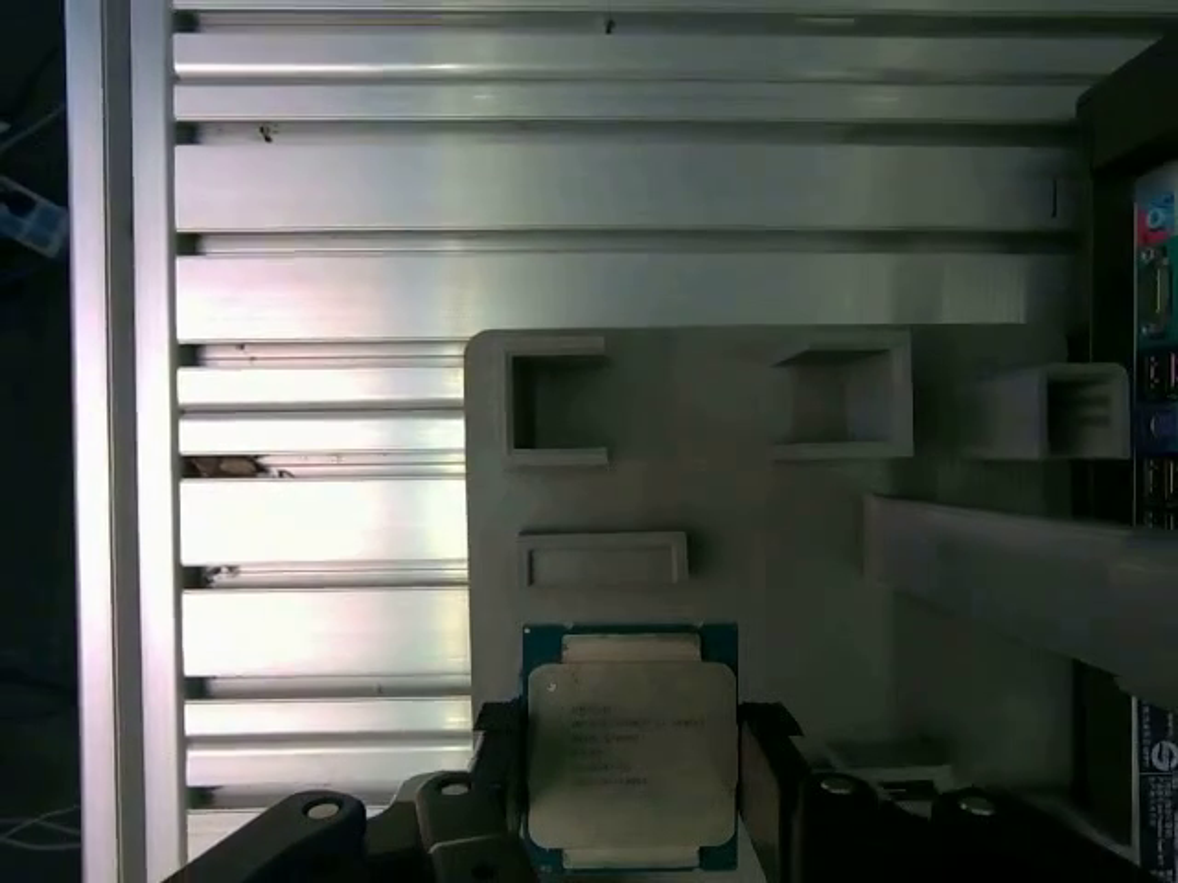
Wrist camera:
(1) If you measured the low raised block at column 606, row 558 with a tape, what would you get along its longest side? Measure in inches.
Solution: About 2.2 inches.
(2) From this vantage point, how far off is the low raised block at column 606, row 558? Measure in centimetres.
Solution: Its depth is about 24.5 centimetres.
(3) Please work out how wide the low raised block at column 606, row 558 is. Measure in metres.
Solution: Around 0.018 metres across.
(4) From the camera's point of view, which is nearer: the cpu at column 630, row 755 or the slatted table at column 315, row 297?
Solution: The cpu, it seems.
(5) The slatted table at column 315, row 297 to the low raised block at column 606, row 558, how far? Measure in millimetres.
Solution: 138 millimetres
